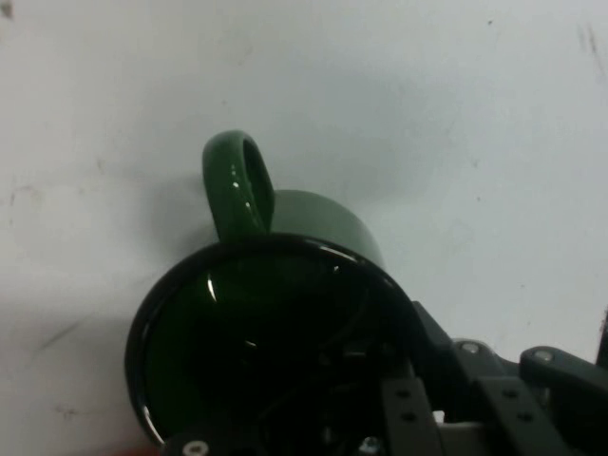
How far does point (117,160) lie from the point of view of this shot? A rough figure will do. ~0.25 metres
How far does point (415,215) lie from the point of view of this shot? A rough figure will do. ~0.25 metres
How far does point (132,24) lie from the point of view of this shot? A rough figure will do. ~0.24 metres
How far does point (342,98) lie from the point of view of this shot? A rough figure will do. ~0.24 metres
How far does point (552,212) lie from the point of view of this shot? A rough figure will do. ~0.25 metres
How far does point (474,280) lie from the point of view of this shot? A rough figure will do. ~0.26 metres
